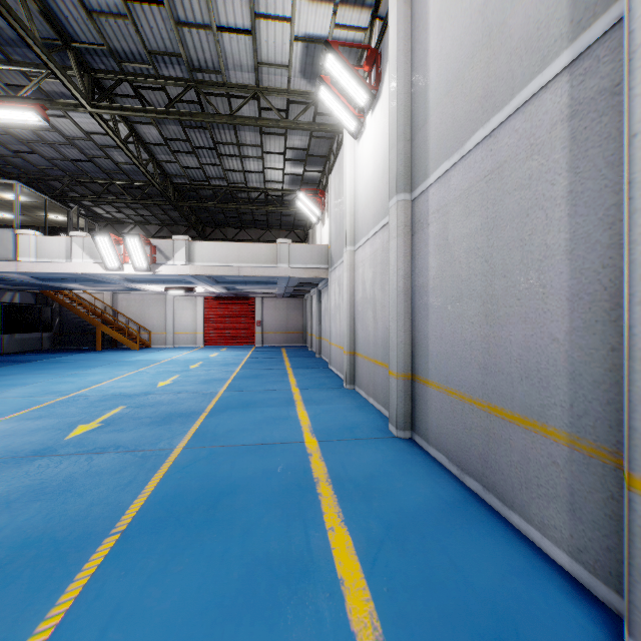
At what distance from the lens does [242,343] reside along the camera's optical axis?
24.7m

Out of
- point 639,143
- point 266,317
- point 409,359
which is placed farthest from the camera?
point 266,317

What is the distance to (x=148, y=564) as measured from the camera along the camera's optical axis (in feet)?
8.55

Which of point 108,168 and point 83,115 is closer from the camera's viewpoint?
point 83,115

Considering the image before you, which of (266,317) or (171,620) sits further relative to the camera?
(266,317)

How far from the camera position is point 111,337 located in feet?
76.2

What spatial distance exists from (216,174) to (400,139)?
12949 millimetres

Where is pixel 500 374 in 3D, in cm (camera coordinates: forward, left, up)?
(329, -184, -55)

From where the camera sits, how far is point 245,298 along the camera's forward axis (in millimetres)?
24625

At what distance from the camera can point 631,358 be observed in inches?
73.5

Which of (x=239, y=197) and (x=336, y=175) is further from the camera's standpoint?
(x=239, y=197)

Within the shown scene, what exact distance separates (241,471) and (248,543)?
4.66 ft

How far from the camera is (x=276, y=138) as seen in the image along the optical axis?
1270 centimetres

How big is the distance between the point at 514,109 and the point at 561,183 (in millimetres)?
1064

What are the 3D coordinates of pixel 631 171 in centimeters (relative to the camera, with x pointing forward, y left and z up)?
(187, -181, 87)

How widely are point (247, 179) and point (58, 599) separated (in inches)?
667

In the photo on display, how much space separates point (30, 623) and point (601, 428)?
4.08m

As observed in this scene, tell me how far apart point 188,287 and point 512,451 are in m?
18.3

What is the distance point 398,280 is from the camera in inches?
214

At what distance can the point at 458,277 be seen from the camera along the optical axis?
4039 millimetres

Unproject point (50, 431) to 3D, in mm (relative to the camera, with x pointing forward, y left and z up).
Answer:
(5742, 4836, -1983)

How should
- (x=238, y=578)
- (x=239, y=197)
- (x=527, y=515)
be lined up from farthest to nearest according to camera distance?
(x=239, y=197), (x=527, y=515), (x=238, y=578)

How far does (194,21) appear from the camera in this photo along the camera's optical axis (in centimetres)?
772
